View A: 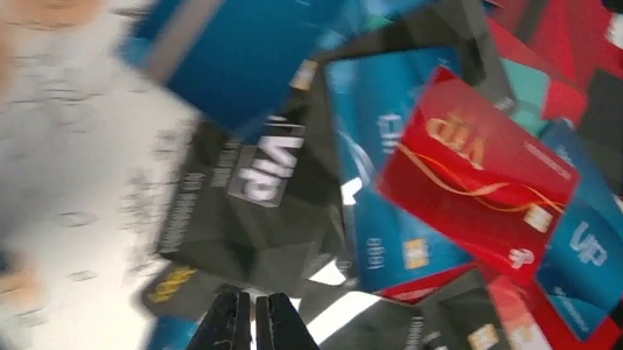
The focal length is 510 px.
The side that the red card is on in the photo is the right.
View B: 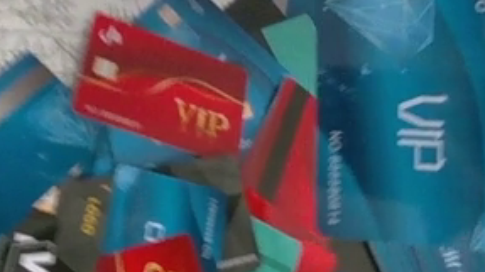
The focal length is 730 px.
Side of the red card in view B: left.
